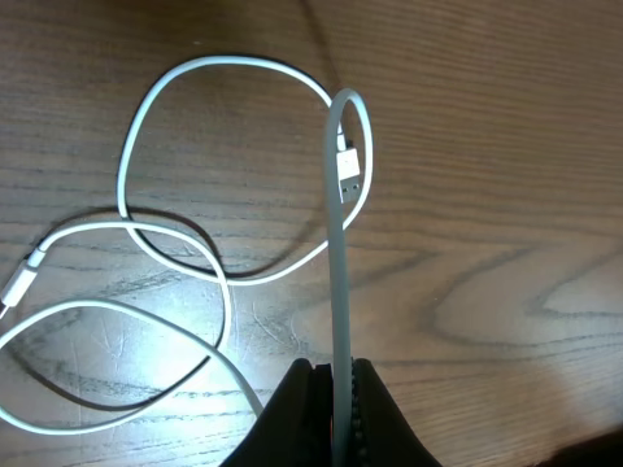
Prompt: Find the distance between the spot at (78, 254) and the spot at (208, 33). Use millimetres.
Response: 107mm

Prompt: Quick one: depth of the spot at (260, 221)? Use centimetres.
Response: 20.5cm

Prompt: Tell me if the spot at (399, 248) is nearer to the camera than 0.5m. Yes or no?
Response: yes

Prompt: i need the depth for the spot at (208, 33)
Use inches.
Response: 6.9in

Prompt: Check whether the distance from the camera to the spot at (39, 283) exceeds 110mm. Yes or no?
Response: yes

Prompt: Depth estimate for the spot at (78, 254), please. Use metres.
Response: 0.182m

